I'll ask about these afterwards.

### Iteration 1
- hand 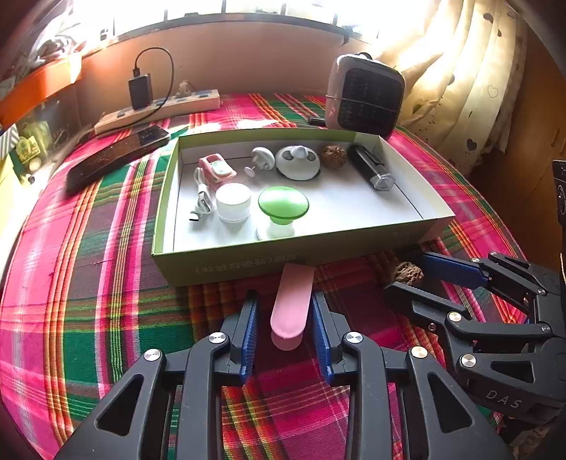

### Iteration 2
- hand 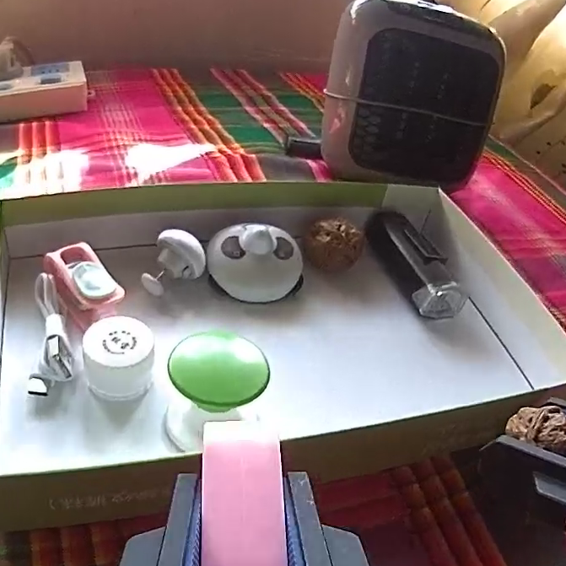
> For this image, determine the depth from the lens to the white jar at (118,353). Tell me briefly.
7.2 inches from the camera.
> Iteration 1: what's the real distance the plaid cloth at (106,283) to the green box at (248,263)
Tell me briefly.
Around 4.3 inches, point to point.
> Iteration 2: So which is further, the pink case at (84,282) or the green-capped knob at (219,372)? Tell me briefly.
The pink case, I'd say.
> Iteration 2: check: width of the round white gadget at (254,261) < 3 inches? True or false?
true
